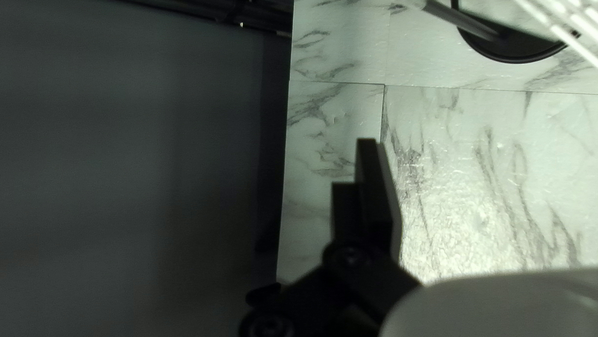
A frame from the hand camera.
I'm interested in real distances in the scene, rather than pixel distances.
est. distance the spot at (244, 253) to the spot at (275, 148): 7.5 inches
est. distance the spot at (117, 122) to the spot at (181, 287): 10.4 inches
est. distance the spot at (26, 96) to the spot at (20, 176): 3.5 inches
camera range to the spot at (244, 253): 34.2 inches
the spot at (20, 176) camera distance: 22.7 inches
camera range to the spot at (275, 148): 35.8 inches
nearer of the spot at (411, 302) and the spot at (117, 122): the spot at (411, 302)
